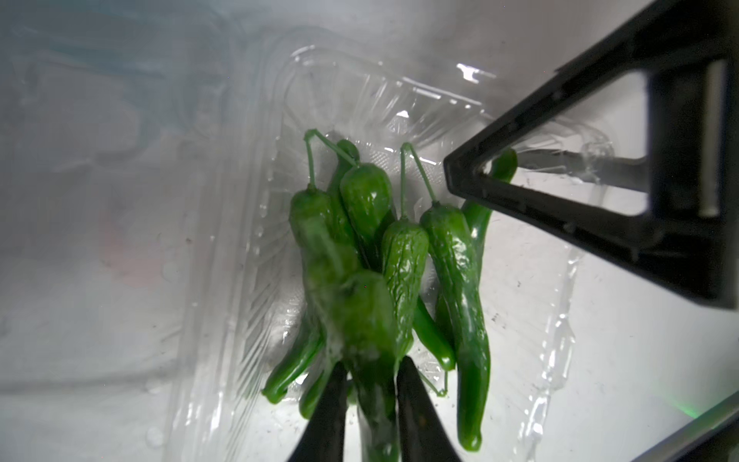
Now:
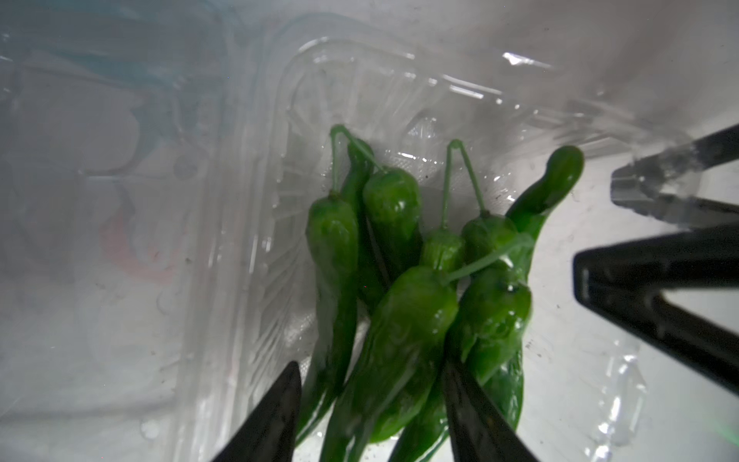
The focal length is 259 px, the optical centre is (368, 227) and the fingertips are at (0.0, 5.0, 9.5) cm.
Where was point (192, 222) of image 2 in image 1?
[193, 205]
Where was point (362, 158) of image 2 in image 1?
[339, 154]
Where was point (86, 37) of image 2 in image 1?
[95, 36]
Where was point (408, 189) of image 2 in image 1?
[379, 182]
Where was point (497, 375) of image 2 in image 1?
[467, 337]
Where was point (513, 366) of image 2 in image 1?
[478, 328]
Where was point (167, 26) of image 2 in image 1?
[172, 28]
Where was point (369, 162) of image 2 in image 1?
[343, 159]
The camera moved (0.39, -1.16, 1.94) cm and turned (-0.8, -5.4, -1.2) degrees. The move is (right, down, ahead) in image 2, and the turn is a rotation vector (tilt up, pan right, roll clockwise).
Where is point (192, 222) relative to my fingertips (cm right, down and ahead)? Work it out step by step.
In image 1: (193, 205)
Lens distortion: small
Corrected for the turn = (193, 205) rotated by (0.8, 5.4, 1.2) degrees = (227, 199)
Disparity in x = 227 - 192 = 35 px
Pixels from centre = 227 - 368 = -141 px
Depth = (focal length * move right - pixels from centre * move ahead) / disparity = (259 * 0.39 - (-141) * 1.94) / 35 = (101.01 - (-273.54)) / 35 = 374.55 / 35 = 10.7 cm
Right of the camera = (x - centre x) * depth / focal length = (192 - 368) * 10.7 / 259 = -7.3 cm
Down from the camera = (y - centre y) * depth / focal length = (222 - 227) * 10.7 / 259 = -0.2 cm
From the fingertips = (right, down, depth) - fingertips = (-7.3, -0.2, 10.7) - (0.0, 5.0, 9.5) = (-7.3, -5.2, 1.2) cm
Would the fingertips close on that exact spot? no
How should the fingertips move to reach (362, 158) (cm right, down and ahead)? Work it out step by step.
In image 1: (339, 154)
Lens distortion: small, but non-square pixels can throw off triangulation
Depth: about 10.5 cm
Right of the camera: about -0.2 cm
Down from the camera: about -2.6 cm
From the fingertips = (right, down, depth) - fingertips = (-0.2, -2.6, 10.5) - (0.0, 5.0, 9.5) = (-0.2, -7.6, 1.0) cm
Would the fingertips close on that exact spot? no
